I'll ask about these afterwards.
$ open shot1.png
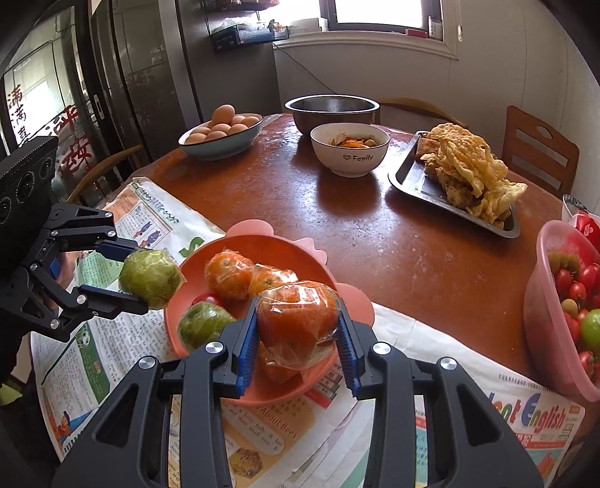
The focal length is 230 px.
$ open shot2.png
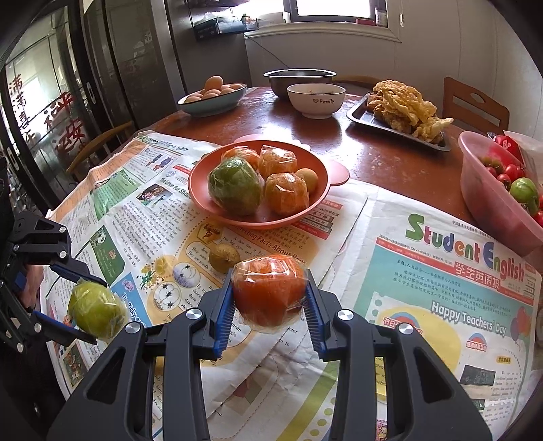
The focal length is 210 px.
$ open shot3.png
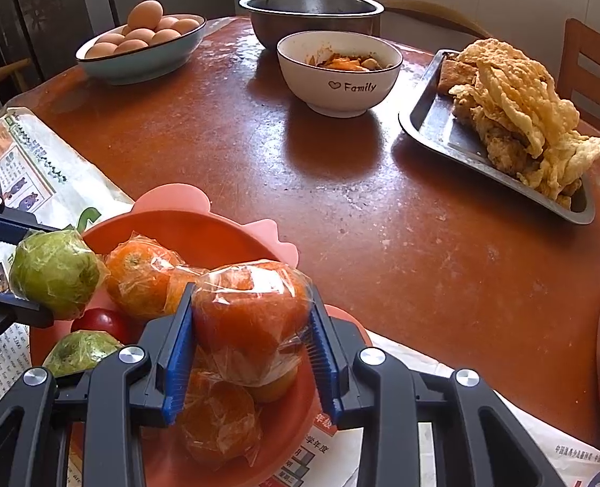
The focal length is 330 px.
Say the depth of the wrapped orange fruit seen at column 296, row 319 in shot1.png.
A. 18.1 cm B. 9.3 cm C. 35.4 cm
B. 9.3 cm
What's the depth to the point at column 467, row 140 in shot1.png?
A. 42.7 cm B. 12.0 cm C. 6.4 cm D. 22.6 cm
D. 22.6 cm
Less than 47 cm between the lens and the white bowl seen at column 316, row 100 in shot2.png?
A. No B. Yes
B. Yes
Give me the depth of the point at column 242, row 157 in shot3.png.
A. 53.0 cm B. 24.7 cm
B. 24.7 cm
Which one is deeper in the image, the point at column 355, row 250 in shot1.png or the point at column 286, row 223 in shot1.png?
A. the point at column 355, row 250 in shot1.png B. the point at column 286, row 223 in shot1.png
B. the point at column 286, row 223 in shot1.png
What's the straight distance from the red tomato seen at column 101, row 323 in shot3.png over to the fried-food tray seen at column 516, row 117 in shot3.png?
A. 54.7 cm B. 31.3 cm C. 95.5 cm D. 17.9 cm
B. 31.3 cm
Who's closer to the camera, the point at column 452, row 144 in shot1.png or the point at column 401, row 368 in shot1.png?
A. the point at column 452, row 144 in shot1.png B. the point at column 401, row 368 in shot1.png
B. the point at column 401, row 368 in shot1.png
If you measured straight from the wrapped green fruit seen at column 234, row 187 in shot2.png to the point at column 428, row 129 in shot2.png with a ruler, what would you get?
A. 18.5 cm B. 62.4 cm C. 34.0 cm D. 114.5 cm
C. 34.0 cm
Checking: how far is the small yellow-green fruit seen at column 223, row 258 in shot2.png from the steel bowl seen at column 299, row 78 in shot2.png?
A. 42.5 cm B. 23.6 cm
A. 42.5 cm
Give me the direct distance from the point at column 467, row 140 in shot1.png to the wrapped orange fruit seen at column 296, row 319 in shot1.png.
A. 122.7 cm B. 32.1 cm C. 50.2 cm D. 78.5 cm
B. 32.1 cm
